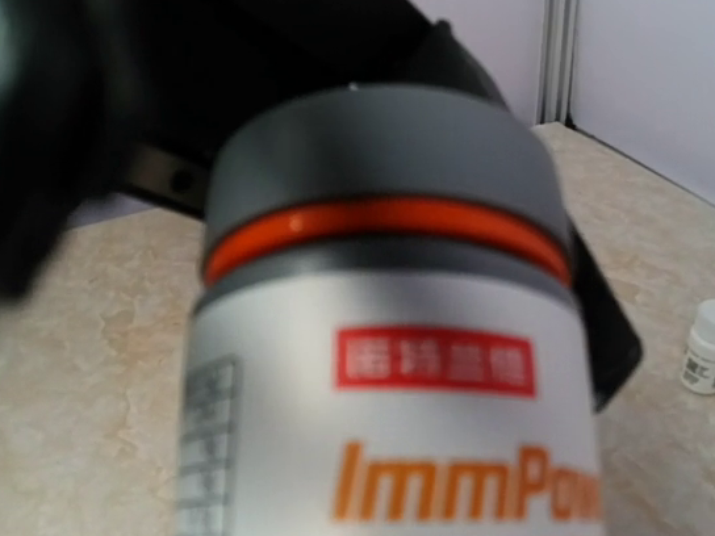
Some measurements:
I want to know how far the spot at (x=511, y=272) is from the spot at (x=572, y=41).
1) 0.859 metres
2) 0.533 metres
3) 1.385 metres
1) 0.859 metres
Along the camera's optical axis, how much farther is the spot at (x=572, y=41) than the spot at (x=571, y=308)?
1) 0.180 metres
2) 0.468 metres
3) 0.290 metres
4) 0.755 metres
4) 0.755 metres
If I'm looking through this camera, how far away is the spot at (x=354, y=245)?
1) 0.043 metres
2) 0.066 metres
3) 0.101 metres
2) 0.066 metres
Can you tell how far the spot at (x=342, y=1) is from the camera?
1) 0.256 metres
2) 0.120 metres
3) 1.160 metres
4) 0.545 metres
2) 0.120 metres
Quick one: depth of the spot at (x=539, y=338)?
1) 0.066 metres
2) 0.034 metres
1) 0.066 metres
Camera distance of the spot at (x=291, y=188)?
1) 0.017 metres
2) 0.072 metres
3) 0.035 metres
2) 0.072 metres
Could you estimate how far the spot at (x=511, y=272) is from the camera?
1) 0.034 metres
2) 0.068 metres
3) 0.133 metres
4) 0.261 metres
2) 0.068 metres
